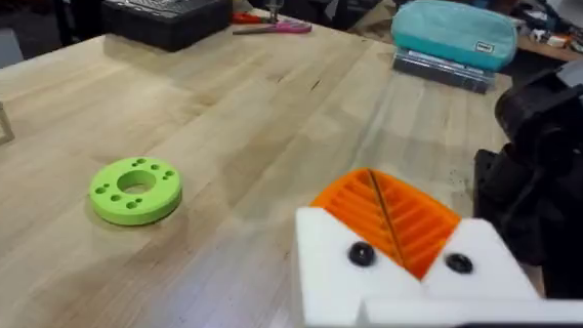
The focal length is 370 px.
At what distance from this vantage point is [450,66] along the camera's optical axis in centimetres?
75.9

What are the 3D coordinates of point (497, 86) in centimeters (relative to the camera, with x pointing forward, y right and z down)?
(79.4, 42.9, -16.1)

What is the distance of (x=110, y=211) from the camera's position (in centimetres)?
34.3

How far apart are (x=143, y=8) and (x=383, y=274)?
719mm

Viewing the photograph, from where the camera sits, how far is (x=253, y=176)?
44.4 cm

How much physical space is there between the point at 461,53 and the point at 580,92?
44.2cm

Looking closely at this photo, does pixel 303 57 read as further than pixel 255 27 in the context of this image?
No

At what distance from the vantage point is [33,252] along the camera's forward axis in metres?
0.317

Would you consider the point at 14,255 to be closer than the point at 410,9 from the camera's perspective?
Yes

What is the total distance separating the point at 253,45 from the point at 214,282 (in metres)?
0.577

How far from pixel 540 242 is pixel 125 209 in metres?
0.424

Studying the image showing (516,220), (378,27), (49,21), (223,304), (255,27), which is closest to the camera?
(223,304)

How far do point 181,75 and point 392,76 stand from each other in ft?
1.346

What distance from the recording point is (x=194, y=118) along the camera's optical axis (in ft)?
1.731

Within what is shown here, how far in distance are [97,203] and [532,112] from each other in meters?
0.423

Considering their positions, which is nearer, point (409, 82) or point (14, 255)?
point (14, 255)

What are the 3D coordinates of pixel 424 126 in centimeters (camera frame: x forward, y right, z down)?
(60.9, 21.4, -6.0)

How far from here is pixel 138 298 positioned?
29.9 cm

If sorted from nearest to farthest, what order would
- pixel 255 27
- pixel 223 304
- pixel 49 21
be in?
pixel 223 304
pixel 255 27
pixel 49 21

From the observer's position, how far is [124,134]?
472mm

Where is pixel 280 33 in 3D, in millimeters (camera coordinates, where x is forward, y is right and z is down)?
(870, -27, -304)

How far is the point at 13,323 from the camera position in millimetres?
268

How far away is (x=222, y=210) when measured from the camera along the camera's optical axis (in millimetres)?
391
